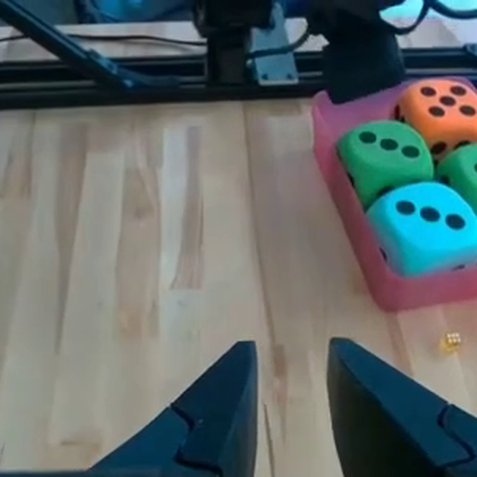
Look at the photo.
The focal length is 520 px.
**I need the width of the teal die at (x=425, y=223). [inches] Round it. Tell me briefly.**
Maybe 3 in.

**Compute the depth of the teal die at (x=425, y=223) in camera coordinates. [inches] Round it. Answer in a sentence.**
Its depth is about 17 in.

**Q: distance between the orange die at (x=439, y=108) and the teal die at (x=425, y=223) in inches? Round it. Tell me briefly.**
About 6 in, straight-line.

